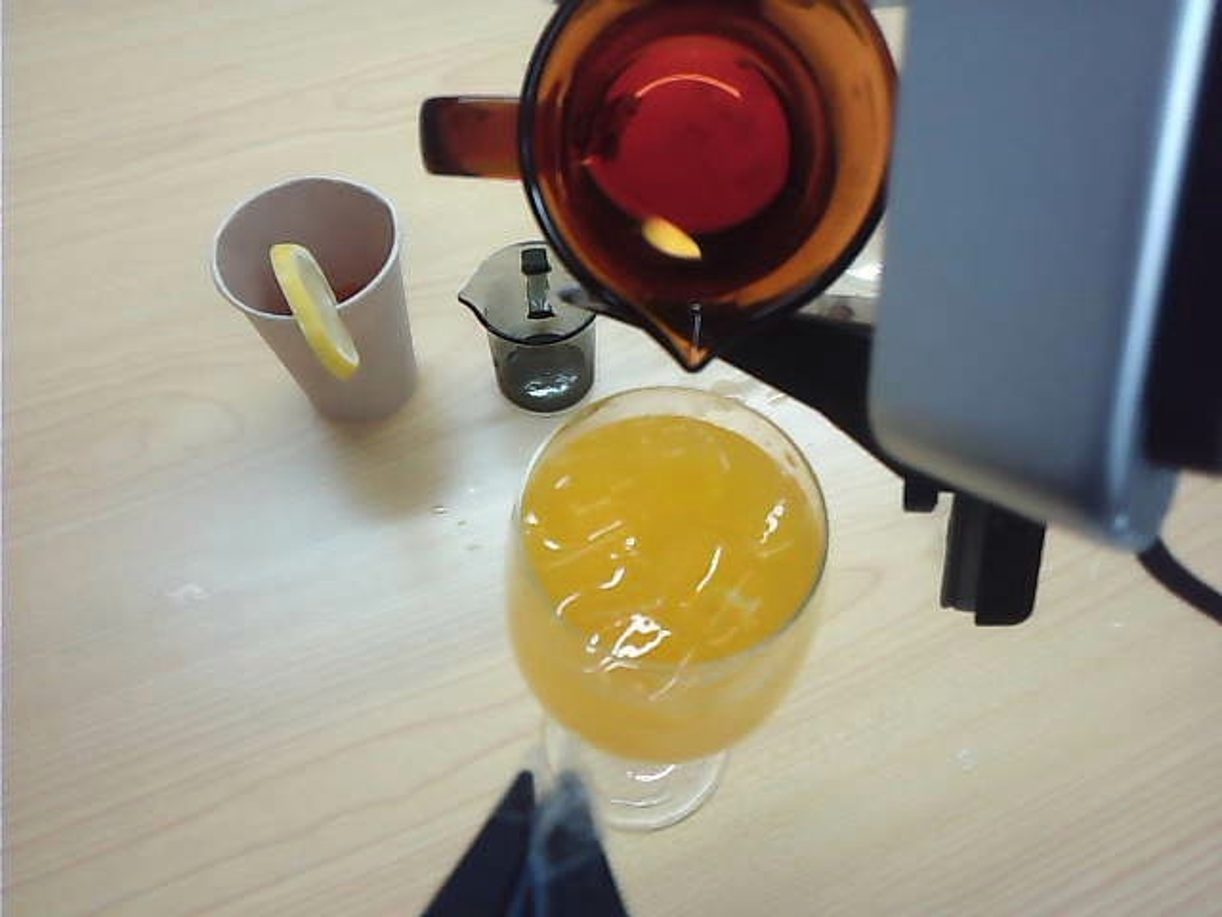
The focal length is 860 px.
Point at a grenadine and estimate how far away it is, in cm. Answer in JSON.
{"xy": [688, 130], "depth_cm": 15.5}
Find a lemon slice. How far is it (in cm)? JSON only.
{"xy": [310, 308], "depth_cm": 30.5}
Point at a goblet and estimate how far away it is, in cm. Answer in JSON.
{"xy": [667, 575], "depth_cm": 16.8}
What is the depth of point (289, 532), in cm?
38.9
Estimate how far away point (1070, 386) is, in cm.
6.5
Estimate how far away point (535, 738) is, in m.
0.347
